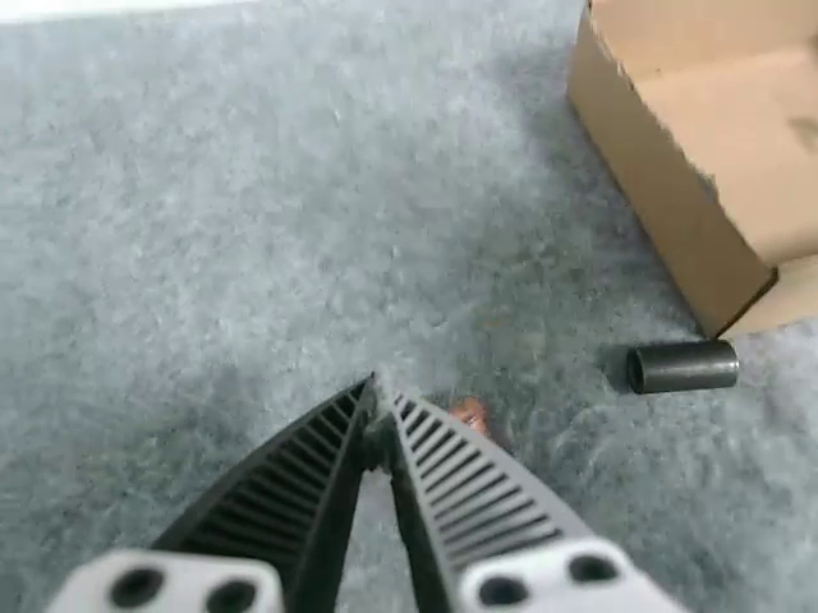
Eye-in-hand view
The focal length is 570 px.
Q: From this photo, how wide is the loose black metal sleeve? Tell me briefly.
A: Probably around 17 millimetres.
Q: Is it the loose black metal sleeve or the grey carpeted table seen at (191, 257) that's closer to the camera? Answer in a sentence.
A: The nearer one is the loose black metal sleeve.
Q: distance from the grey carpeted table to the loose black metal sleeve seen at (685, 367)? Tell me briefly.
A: Estimated: 205 millimetres.
